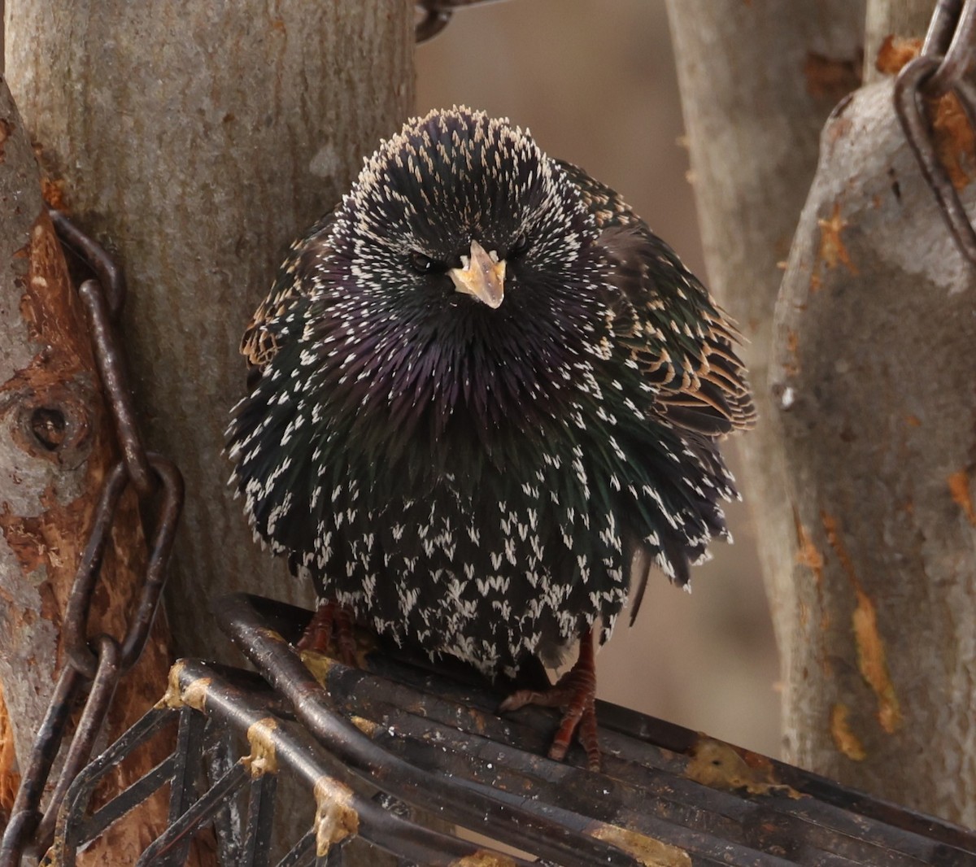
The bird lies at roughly forty centimetres from the camera.
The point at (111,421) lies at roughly forty-one centimetres from the camera.
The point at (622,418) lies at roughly forty-one centimetres from the camera.
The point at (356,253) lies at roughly forty-one centimetres from the camera.
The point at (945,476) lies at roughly forty-five centimetres from the camera.
